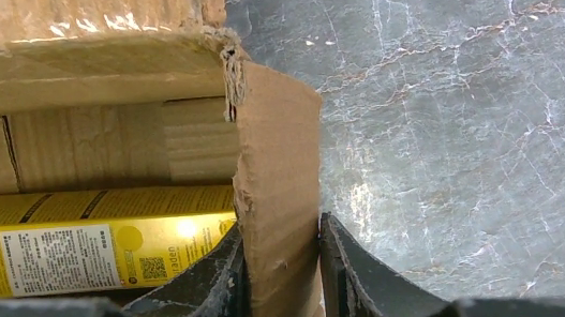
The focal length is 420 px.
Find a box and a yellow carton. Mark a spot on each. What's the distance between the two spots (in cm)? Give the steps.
Box: pixel (46, 132), depth ≈ 22.5 cm
Yellow carton: pixel (54, 243), depth ≈ 19.6 cm
Offset across the image ≈ 5.9 cm
Depth offset = 22.5 - 19.6 = 2.9 cm
Distance = √(offset across the image² + depth offset²) = √(5.9² + 2.9²) = 6.6 cm
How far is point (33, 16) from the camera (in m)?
0.09
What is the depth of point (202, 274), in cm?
9.3
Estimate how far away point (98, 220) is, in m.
0.19
